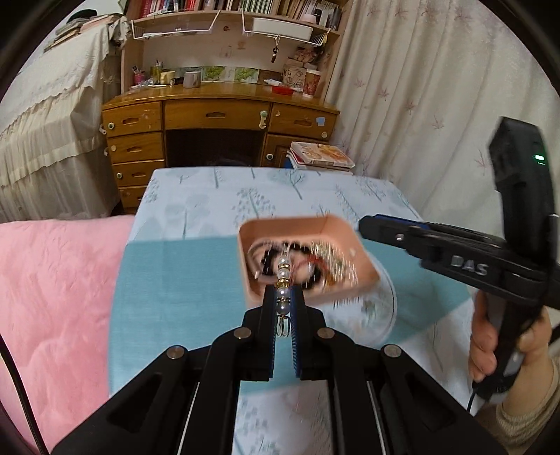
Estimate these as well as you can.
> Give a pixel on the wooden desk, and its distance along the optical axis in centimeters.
(217, 123), 85.8 cm
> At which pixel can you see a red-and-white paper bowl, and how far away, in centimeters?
not visible
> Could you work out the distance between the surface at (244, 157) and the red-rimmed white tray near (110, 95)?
red-rimmed white tray not found
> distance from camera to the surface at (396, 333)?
26.3 cm
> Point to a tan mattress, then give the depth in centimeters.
no tan mattress in view
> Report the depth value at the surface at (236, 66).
104.4 cm
